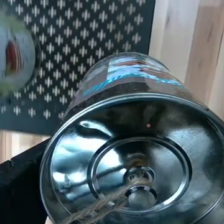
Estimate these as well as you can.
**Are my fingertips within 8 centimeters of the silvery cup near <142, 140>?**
Yes.

